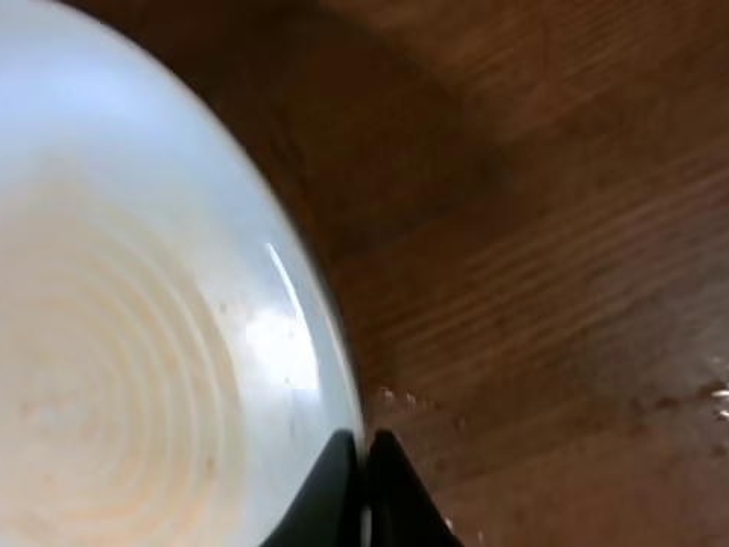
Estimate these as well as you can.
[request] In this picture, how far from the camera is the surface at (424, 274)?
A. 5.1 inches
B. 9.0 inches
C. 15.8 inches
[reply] A
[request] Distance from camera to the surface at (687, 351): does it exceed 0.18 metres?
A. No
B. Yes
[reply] A
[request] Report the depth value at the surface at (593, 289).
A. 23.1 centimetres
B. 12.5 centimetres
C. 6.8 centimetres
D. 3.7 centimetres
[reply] B
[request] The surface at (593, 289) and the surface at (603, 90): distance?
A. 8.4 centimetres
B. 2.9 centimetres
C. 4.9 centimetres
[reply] C
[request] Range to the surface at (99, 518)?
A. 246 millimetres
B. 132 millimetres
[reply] B
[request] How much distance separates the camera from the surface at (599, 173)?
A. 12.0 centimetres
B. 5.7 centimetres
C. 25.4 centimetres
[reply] A
